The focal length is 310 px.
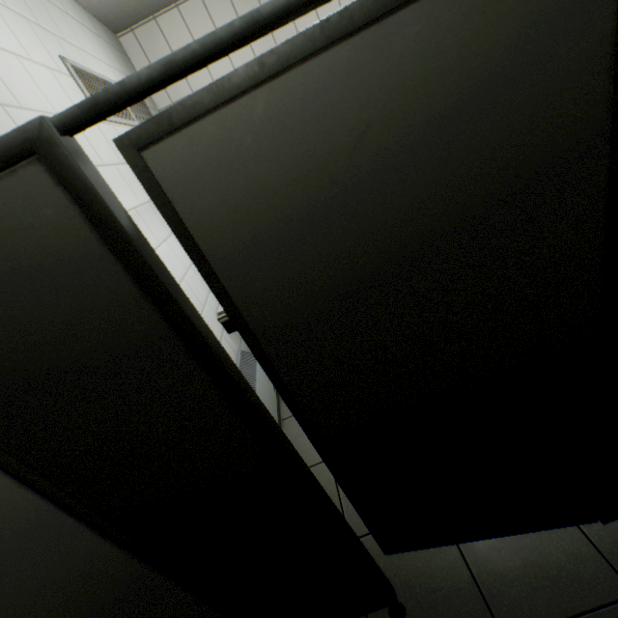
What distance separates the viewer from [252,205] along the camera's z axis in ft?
2.02

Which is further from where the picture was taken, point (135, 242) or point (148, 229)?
point (148, 229)

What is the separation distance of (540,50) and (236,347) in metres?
2.31

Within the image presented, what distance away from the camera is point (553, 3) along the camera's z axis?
1.50ft

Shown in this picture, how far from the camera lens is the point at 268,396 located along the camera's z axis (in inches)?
90.6

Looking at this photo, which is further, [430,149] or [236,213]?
[236,213]

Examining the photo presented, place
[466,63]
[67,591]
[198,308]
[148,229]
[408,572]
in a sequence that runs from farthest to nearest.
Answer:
[198,308] → [148,229] → [408,572] → [67,591] → [466,63]

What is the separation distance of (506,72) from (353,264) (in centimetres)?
40

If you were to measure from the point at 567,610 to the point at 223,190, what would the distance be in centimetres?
186

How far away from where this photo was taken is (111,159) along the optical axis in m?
1.83

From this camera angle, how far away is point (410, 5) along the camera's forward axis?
1.51 ft

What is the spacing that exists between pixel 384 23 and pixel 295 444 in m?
2.33

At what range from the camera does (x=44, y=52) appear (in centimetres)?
163

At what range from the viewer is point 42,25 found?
174cm

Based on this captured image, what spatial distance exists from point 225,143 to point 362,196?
0.27 metres

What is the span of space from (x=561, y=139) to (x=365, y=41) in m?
0.38

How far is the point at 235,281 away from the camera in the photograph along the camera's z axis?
703 millimetres

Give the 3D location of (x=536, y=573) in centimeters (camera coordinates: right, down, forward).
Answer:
(94, 109, 127)

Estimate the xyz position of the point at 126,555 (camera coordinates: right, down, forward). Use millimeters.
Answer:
(-470, 634, 794)

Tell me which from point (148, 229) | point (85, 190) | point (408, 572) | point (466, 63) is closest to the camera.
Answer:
point (85, 190)

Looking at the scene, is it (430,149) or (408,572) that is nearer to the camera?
(430,149)

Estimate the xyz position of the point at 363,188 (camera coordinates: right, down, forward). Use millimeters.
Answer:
(105, -231, 594)

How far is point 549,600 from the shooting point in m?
1.20
